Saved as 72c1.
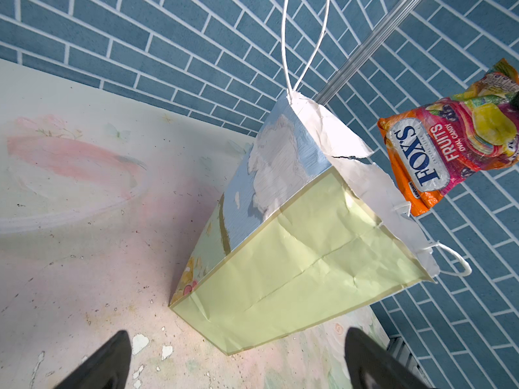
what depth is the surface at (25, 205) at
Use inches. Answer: The surface at (25, 205) sits about 9.2in away.
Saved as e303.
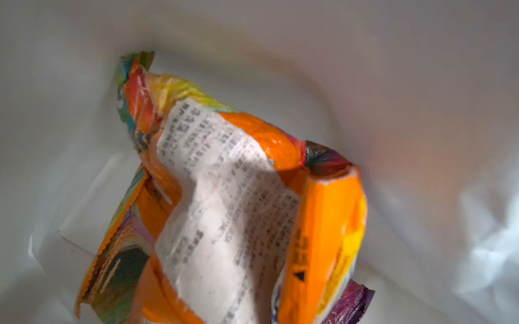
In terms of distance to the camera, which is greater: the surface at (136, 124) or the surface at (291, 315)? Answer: The surface at (136, 124), I'd say.
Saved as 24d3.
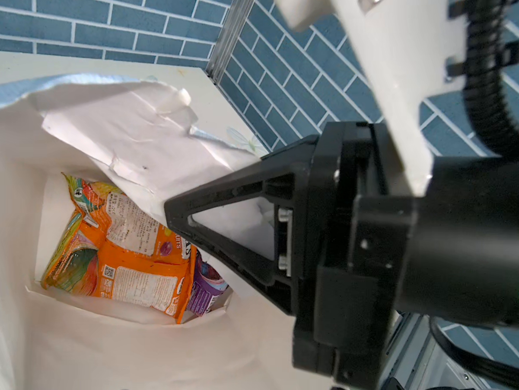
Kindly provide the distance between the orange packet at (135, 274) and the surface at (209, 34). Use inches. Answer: About 24.9in, straight-line.
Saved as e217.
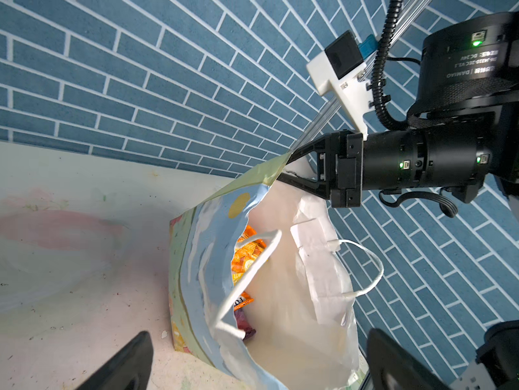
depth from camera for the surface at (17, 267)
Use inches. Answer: The camera is 11.8in from the surface at (17, 267).
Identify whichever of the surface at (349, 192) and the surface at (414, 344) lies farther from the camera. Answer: The surface at (414, 344) is the farther one.
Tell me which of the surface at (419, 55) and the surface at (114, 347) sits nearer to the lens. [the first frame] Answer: The surface at (114, 347).
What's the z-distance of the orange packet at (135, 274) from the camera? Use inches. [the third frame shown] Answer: 10.9in, roughly.
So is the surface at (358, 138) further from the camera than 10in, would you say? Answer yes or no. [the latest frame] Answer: No.
